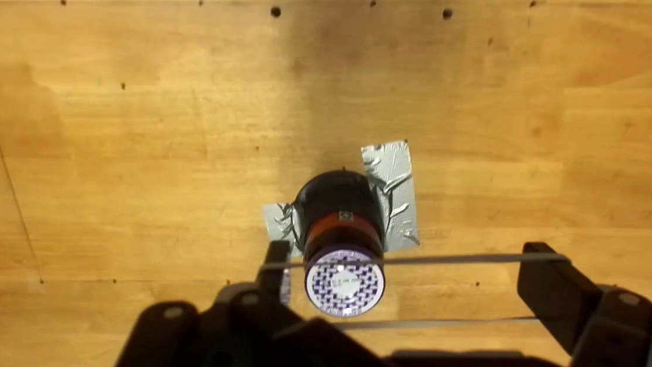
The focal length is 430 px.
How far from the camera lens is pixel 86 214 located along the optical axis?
479 millimetres

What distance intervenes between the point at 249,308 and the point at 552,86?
411 mm

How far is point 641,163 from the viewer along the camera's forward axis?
0.447 metres

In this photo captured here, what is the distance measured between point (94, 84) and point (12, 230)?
209mm

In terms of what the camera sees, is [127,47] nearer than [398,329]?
Yes

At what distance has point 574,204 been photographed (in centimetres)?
46.5

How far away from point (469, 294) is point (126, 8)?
47.1 centimetres

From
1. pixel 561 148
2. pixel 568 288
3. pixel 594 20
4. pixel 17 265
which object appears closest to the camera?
pixel 568 288

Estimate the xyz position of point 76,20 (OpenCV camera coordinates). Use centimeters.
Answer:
(-23.3, -15.2, 40.7)

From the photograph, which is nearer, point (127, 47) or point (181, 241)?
point (127, 47)

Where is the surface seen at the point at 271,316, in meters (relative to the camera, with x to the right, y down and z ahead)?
(-0.014, 0.033, 0.106)

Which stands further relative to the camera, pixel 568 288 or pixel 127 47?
pixel 127 47

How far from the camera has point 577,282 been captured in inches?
5.00

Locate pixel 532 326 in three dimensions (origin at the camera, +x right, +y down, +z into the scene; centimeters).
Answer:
(25.2, 17.5, 52.3)

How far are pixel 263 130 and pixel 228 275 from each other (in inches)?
7.12

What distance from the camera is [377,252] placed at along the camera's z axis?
1.153 ft

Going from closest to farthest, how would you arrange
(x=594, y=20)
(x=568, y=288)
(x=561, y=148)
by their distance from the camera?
(x=568, y=288) → (x=594, y=20) → (x=561, y=148)

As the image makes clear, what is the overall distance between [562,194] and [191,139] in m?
0.396

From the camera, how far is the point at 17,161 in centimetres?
45.8

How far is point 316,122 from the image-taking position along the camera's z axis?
0.437 meters

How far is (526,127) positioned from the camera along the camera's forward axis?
1.430ft

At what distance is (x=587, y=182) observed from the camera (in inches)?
17.94

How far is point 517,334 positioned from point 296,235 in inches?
11.87
